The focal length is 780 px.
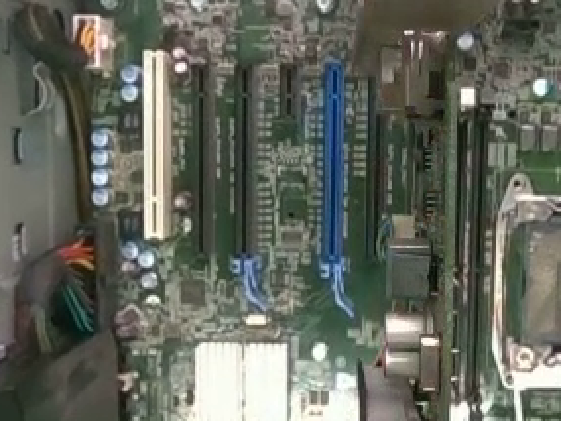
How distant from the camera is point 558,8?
13.72 inches

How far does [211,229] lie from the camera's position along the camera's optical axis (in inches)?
14.61

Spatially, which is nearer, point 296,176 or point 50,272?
point 50,272

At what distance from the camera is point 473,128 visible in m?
0.35

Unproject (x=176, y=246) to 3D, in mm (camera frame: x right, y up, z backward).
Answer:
(-49, -18, -376)

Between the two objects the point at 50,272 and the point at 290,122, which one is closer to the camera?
the point at 50,272

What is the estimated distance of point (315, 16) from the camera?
36.2 centimetres

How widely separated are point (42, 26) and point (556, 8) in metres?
0.22

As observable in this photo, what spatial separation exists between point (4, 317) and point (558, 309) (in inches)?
9.55

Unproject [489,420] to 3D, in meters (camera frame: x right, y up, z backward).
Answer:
(0.101, -0.101, -0.365)

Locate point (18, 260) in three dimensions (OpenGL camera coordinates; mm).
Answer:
(-105, -21, -325)

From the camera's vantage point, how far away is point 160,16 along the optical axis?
1.215 ft

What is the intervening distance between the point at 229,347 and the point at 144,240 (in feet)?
0.21

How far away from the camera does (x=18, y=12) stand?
12.40 inches

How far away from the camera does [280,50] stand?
1.197ft

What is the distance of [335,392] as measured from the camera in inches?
14.66

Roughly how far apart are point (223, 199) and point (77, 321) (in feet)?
0.28

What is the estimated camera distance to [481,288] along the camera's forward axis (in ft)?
1.18

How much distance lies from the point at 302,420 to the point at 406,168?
0.13 m

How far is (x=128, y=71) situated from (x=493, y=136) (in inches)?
6.75

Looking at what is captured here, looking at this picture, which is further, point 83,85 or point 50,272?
point 83,85
